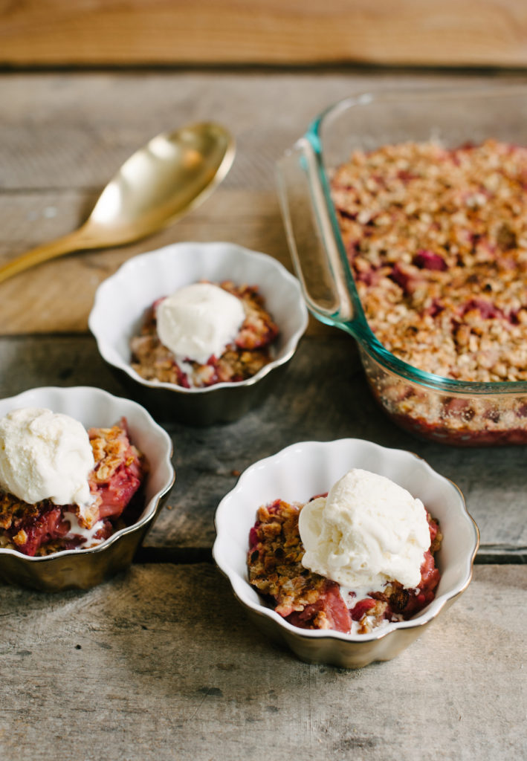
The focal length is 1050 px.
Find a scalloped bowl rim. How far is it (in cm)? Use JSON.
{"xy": [253, 502], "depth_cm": 48.1}
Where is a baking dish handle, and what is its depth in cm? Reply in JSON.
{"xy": [312, 236], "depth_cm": 58.8}
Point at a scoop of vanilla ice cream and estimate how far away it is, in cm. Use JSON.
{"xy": [366, 533], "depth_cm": 43.6}
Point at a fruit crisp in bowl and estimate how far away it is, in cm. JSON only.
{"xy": [345, 558], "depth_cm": 43.5}
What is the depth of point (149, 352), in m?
0.558
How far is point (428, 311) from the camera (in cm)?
55.8
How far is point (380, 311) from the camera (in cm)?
55.7
